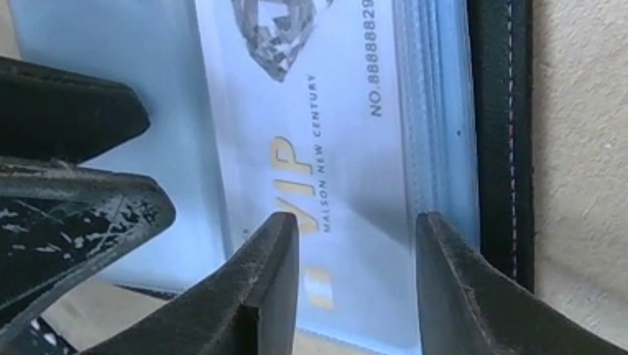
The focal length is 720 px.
<question>How far away does the surface at (449, 23) sit from the point where this was shot?
[1] 45.0 cm
[2] 24.9 cm
[3] 13.8 cm</question>
<answer>3</answer>
<question>How far away does the surface at (277, 137) sit from the point where this was shot?
[1] 11.0 cm
[2] 25.9 cm
[3] 16.9 cm</question>
<answer>3</answer>
<question>How far away does the surface at (41, 176) sit from the point where this was shot?
[1] 20.7 cm
[2] 29.6 cm
[3] 14.5 cm
[4] 10.2 cm</question>
<answer>3</answer>
